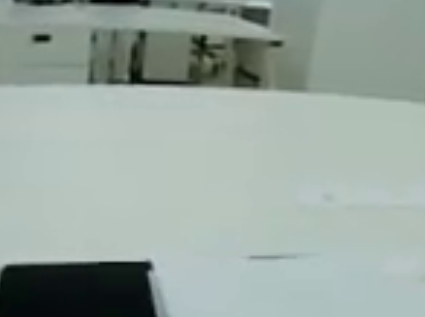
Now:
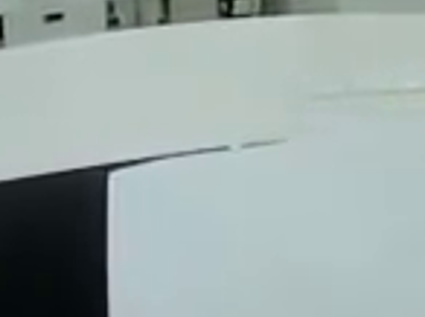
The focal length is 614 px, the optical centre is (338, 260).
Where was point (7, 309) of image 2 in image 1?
out of view
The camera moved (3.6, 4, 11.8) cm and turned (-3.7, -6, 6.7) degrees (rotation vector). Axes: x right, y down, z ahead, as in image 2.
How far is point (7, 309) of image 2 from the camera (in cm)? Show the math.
Match in image 1: out of view, so can't triangulate
Depth ≈ 20.1 cm
